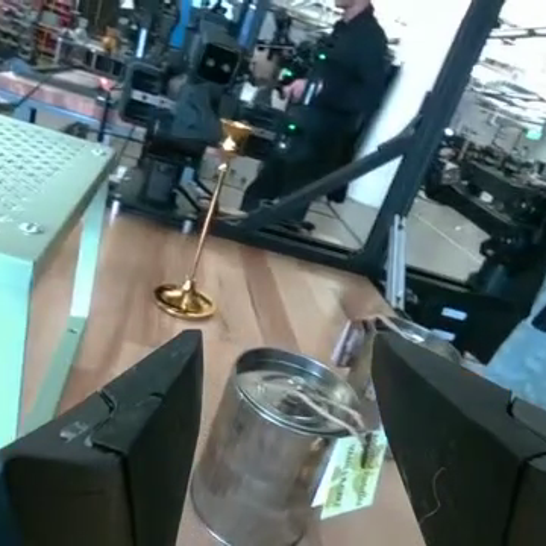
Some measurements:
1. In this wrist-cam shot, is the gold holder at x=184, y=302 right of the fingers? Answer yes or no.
No.
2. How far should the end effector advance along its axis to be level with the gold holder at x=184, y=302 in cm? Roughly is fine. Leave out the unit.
36
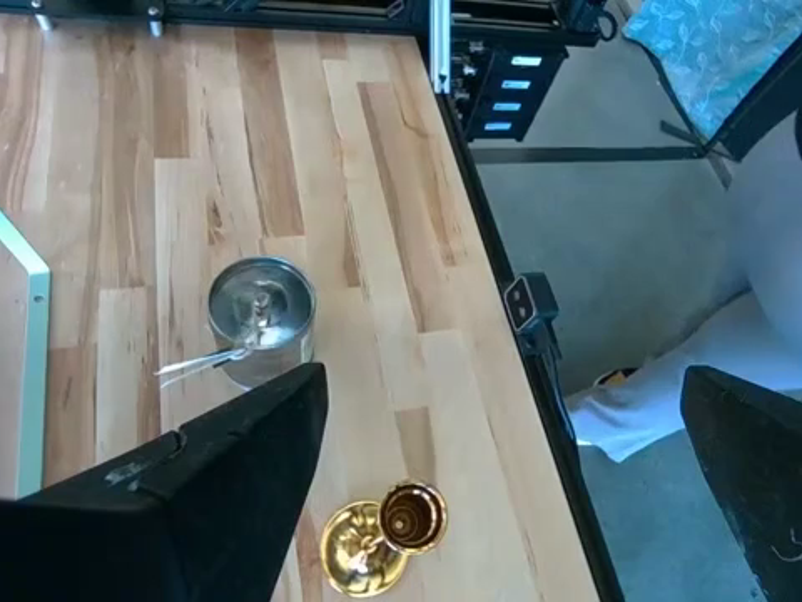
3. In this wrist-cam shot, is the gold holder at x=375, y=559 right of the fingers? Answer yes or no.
No.
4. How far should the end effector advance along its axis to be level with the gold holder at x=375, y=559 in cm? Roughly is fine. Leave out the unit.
22
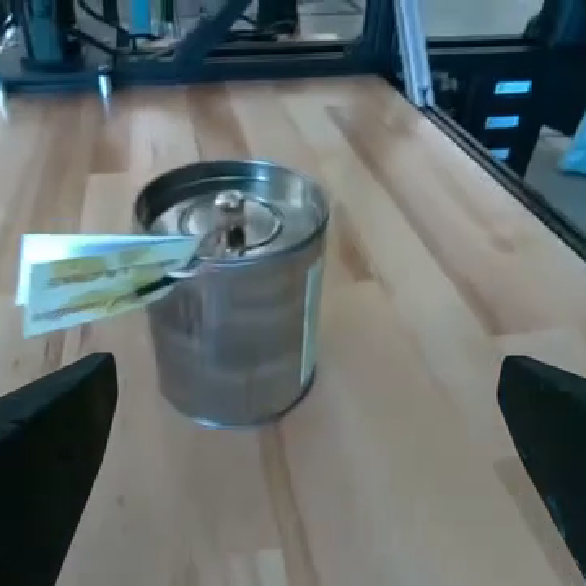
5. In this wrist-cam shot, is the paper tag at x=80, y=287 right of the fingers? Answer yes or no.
No.
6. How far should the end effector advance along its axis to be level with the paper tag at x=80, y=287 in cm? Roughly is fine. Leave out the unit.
4
